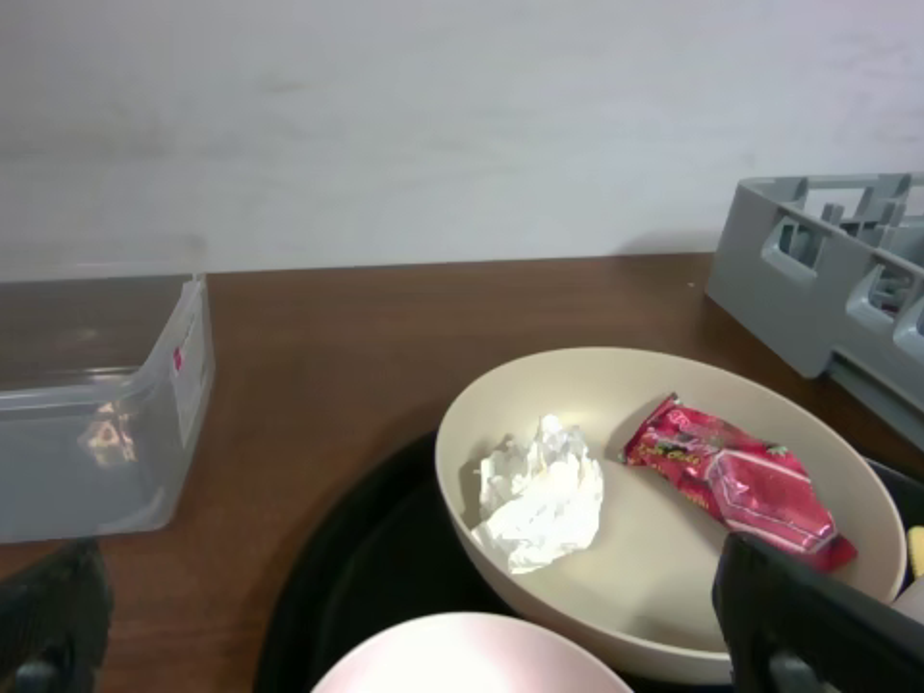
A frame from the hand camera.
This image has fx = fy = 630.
To tow the tissue farther from the red snack wrapper, which way should the robot drag it, left or right?

left

In a horizontally flipped copy of this photo, which side would the tissue be on compared with the red snack wrapper, left or right?

right

